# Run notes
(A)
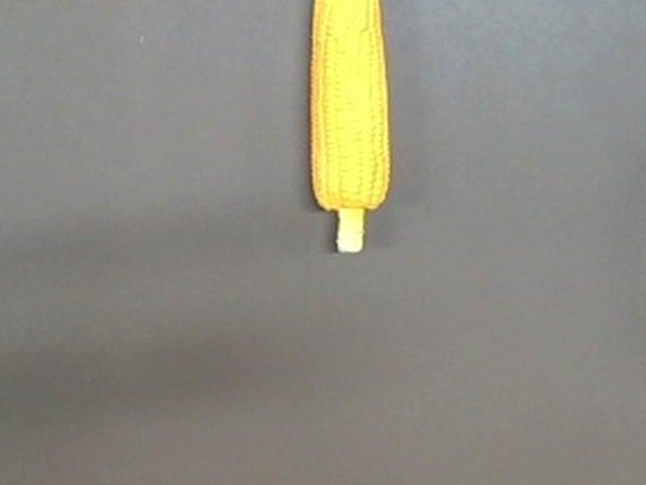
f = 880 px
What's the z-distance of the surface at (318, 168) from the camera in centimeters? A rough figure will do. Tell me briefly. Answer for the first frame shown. Close to 57 cm.
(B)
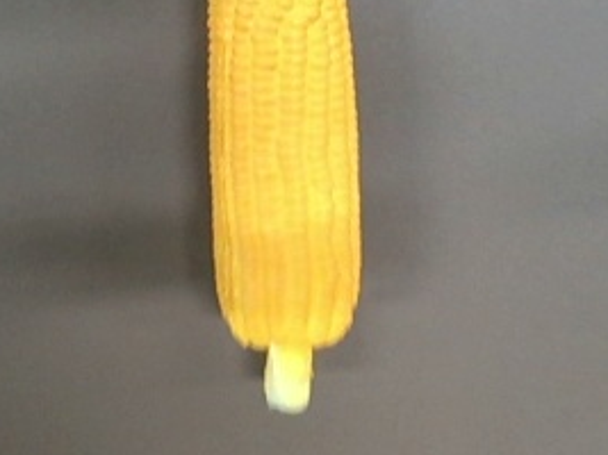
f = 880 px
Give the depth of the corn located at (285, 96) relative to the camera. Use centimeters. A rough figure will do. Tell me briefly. 27 cm or so.
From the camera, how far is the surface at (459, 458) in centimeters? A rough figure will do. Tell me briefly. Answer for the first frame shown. Maybe 63 cm.
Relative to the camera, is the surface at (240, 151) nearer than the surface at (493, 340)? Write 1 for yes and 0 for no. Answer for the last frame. 1
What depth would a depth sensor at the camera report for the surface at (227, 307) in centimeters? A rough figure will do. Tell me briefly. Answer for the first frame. Somewhere near 61 cm.
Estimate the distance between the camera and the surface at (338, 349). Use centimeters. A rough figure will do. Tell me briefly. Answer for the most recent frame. Somewhere near 34 cm.
